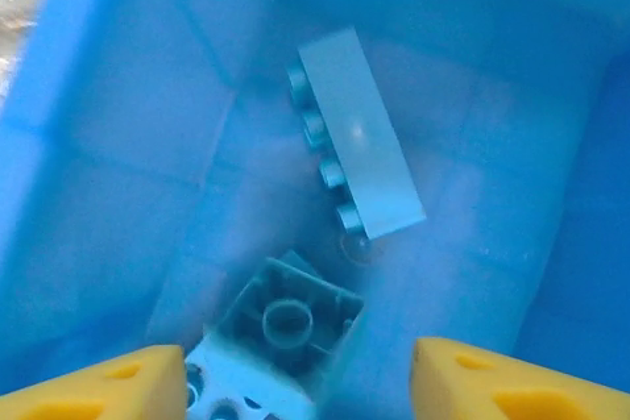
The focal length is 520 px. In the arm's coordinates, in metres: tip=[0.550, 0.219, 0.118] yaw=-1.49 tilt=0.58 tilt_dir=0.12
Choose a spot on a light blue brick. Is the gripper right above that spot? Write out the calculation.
Light blue brick: at (278, 348)
Spot straight below the gripper: (302, 315)
Offset right in the picture ≈ -0.007 m
Offset up in the picture ≈ -0.008 m
Picture right, in the arm's axes = (cos(yaw), sin(yaw)) = (cos(-1.49), sin(-1.49)) = (0.081, -0.997)
Picture up, in the arm's axes = (-sin(yaw), cos(yaw)) = (0.997, 0.081)
Move = offset right * picture right + offset up * picture up = -0.007 * (0.081, -0.997) + (-0.008) * (0.997, 0.081) = (-0.009, 0.006) m
New position = tip + move = (0.550, 0.219) + (-0.009, 0.006) = (0.541, 0.225) m
Distance to move = sqrt((-0.009)^2 + 0.006^2) = 0.011 m
Lined up (within 0.02 m)? 0.011 < 0.02, so yes
